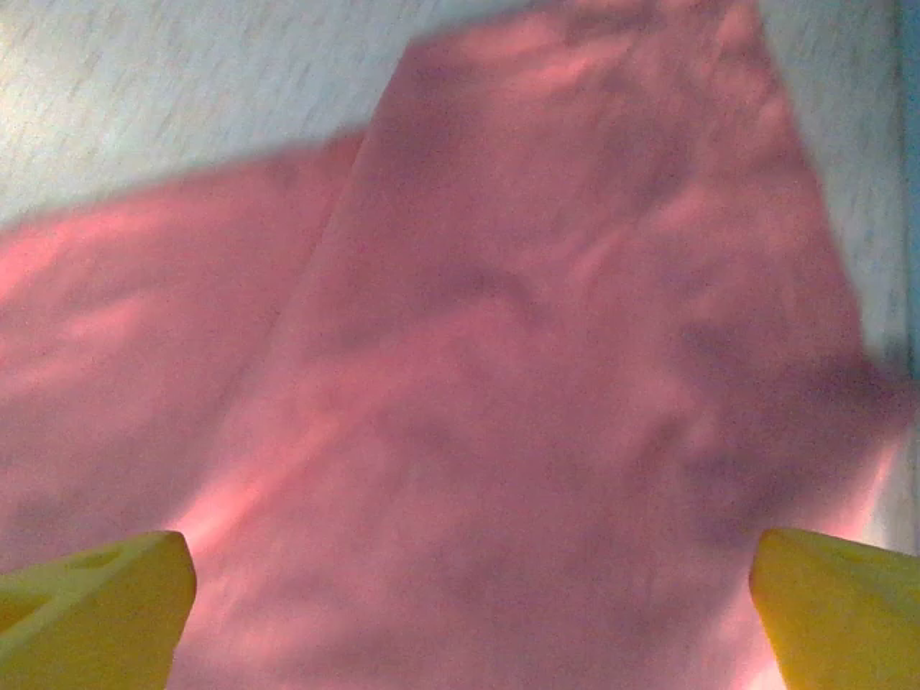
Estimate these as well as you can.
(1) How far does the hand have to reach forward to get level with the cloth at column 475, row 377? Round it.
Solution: It's 12 centimetres.
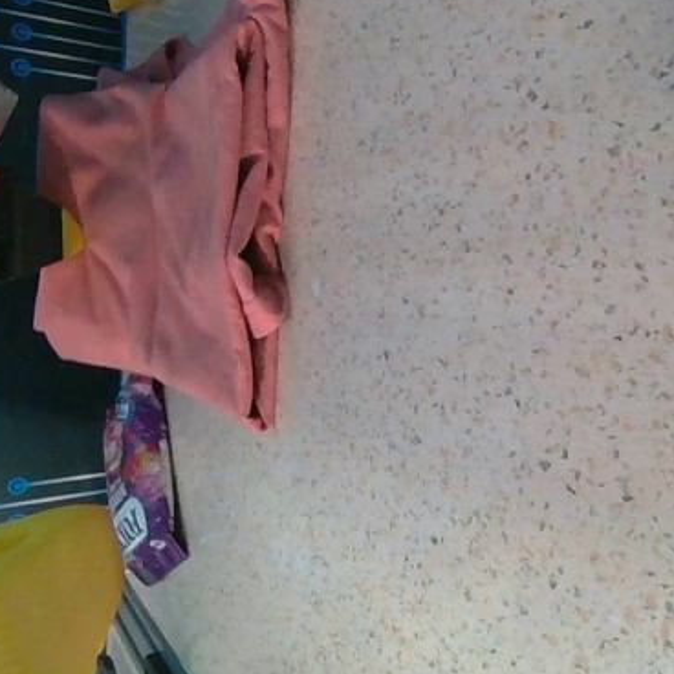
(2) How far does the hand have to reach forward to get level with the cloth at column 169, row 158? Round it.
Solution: It's 37 centimetres.
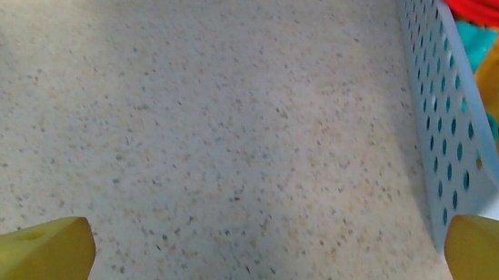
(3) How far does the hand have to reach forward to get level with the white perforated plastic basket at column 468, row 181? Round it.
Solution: It's 5 centimetres.
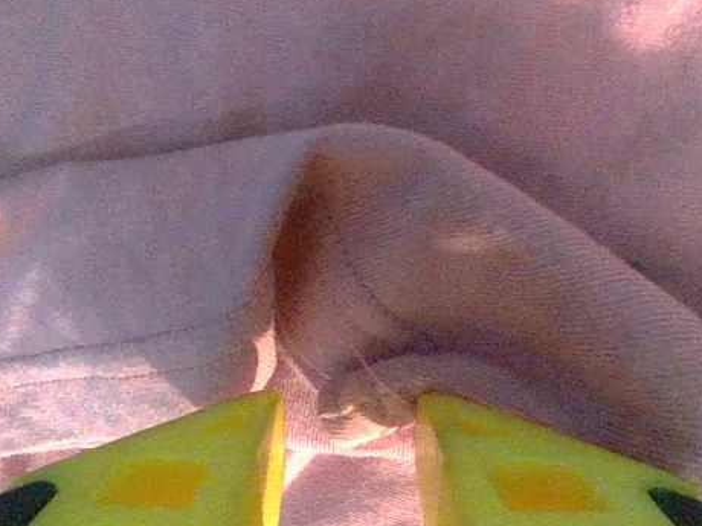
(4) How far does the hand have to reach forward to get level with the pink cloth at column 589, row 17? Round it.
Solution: It's 4 centimetres.
